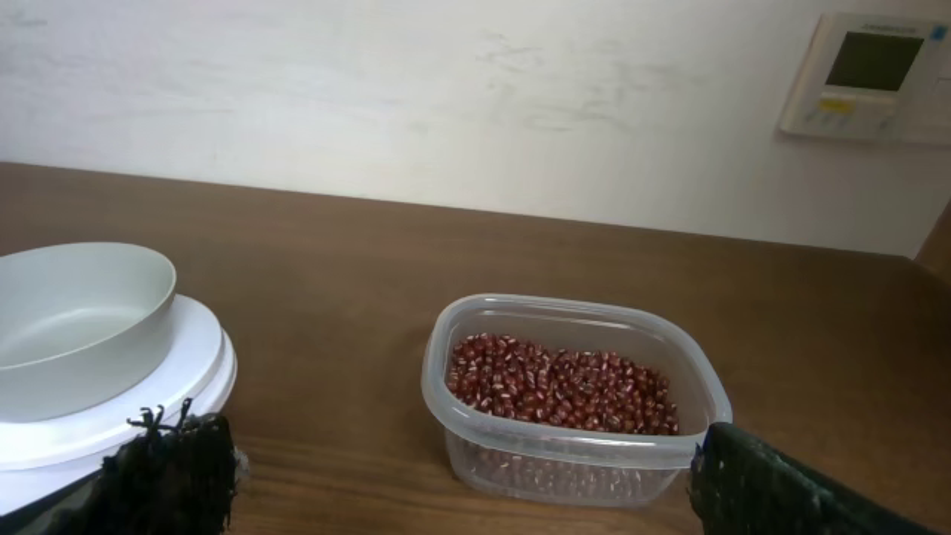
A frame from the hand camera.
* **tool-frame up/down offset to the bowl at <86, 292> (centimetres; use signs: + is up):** -7.1
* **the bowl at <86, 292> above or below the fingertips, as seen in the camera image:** above
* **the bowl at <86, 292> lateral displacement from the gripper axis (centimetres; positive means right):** -24.9
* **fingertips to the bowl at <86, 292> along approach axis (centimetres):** 19.9
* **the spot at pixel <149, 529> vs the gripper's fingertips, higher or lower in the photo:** lower
